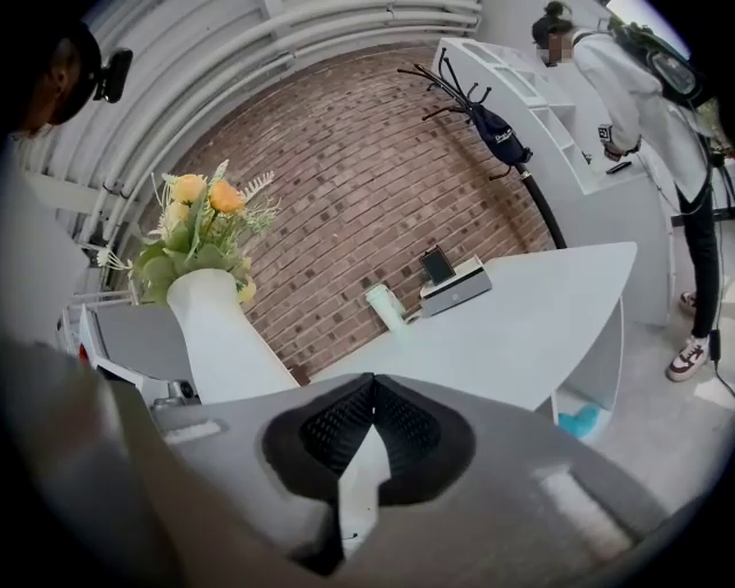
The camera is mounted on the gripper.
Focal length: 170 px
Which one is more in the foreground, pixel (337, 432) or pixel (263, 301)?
Pixel (337, 432) sits closer.

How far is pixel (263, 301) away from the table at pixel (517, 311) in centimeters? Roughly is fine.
About 97 cm.

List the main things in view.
Gripper, vase of flowers, white desk, light green cup, grey box, coat rack, shelves, people

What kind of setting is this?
It is an indoor room with a brick-patterned wall and white furniture.

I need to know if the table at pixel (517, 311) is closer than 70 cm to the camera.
Yep.

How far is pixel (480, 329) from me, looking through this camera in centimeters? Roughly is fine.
Pixel (480, 329) sits about 37 cm away.

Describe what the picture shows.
A wide-angle view from above a gripper shows a white desk with a vase of flowers and a few small items, with a coat rack and people nearby.

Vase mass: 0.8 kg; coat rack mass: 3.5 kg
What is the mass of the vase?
0.8 kg

